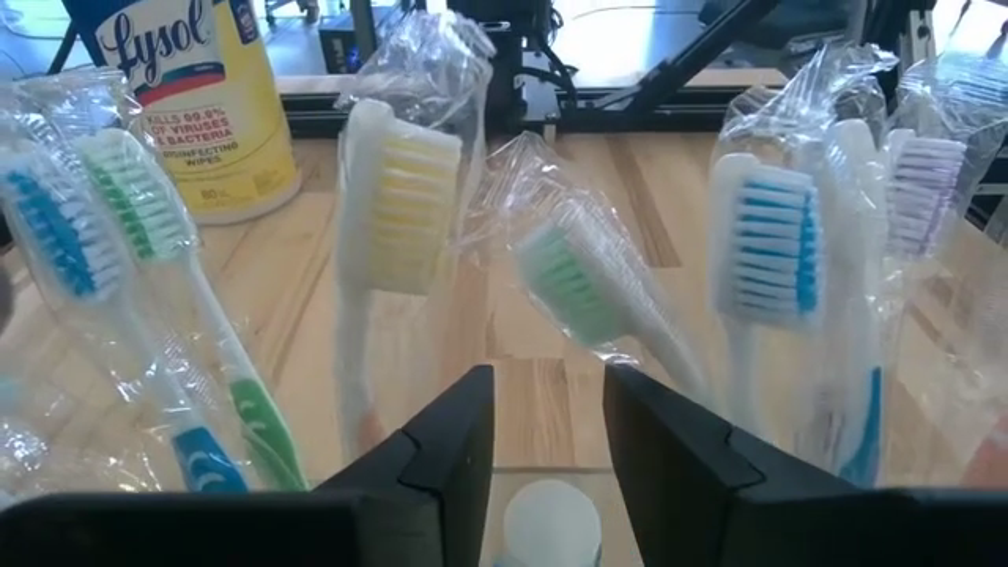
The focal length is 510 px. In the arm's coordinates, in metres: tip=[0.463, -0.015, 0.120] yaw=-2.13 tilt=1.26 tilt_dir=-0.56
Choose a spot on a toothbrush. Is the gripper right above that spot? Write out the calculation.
Toothbrush: pixel (71, 244)
Going straight down, the gripper lands: below the picture
Offset right in the picture ≈ -0.091 m
Offset up in the picture ≈ 0.004 m
Picture right, in the arm's axes = (cos(yaw), sin(yaw)) = (cos(-2.13), sin(-2.13)) = (-0.531, -0.848)
Picture up, in the arm's axes = (-sin(yaw), cos(yaw)) = (0.848, -0.531)
Move = offset right · picture right + offset up · picture up = -0.091 · (-0.531, -0.848) + 0.004 · (0.848, -0.531) = (0.052, 0.075) m
Target = tip + move = (0.463, -0.015) + (0.052, 0.075) = (0.515, 0.060) m
Distance to move = √(0.052² + 0.075²) = 0.091 m
Lined up (within 0.02 m)? 0.091 ≥ 0.02, so no
